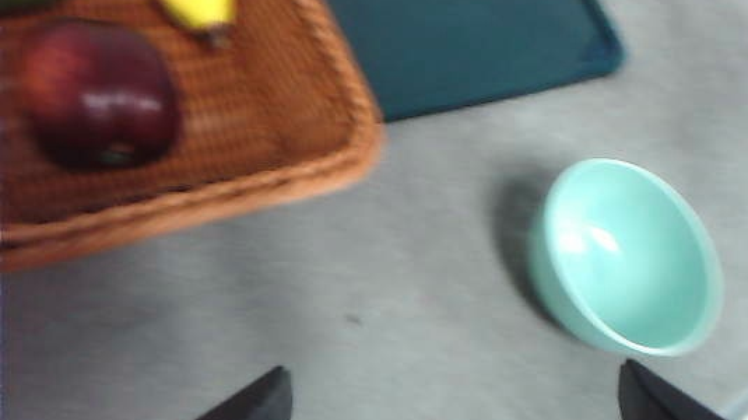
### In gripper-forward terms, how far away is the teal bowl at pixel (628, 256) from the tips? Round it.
Still 0.29 metres.

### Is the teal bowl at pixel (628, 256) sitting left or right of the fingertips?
My answer: right.

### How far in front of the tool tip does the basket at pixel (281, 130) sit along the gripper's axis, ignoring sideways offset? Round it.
Still 0.24 metres.

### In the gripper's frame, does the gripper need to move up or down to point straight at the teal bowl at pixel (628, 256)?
Go down.

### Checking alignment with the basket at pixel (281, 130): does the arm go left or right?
Easy: left.

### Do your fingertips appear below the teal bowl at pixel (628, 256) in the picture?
Yes.

